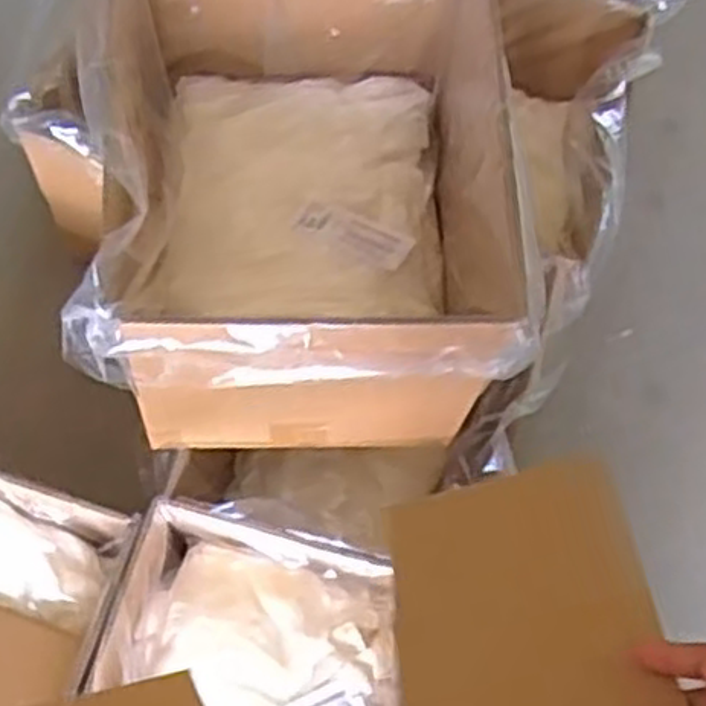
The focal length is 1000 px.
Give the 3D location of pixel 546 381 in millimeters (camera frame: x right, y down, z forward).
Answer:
(208, 34, 1094)

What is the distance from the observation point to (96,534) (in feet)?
3.511

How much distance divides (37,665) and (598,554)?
24.88 inches

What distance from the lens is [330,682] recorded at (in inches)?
39.09

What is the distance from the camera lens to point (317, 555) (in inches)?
39.48

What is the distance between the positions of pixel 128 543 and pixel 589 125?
70.6 cm

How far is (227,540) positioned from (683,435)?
68.5 cm

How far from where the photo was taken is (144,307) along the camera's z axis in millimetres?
850

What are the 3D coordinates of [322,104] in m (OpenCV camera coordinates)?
(-0.033, -0.251, 1.068)

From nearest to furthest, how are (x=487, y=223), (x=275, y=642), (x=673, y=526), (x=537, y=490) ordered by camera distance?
(x=537, y=490) → (x=487, y=223) → (x=275, y=642) → (x=673, y=526)

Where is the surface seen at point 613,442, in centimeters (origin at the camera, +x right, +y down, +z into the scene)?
(36.7, 13.0, 142.4)

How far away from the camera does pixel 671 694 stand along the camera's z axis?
0.508 metres

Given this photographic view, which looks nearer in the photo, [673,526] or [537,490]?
[537,490]

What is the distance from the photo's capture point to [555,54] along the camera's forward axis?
1.329 meters

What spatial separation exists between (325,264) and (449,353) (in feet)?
0.666

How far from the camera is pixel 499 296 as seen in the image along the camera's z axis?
33.58 inches

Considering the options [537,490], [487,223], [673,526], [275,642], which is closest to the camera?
[537,490]

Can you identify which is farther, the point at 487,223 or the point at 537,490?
the point at 487,223

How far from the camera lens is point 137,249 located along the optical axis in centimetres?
82.3

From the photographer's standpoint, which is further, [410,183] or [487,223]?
[410,183]

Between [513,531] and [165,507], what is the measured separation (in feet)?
1.616

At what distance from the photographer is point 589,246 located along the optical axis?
1.190m

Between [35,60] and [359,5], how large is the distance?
42.2cm
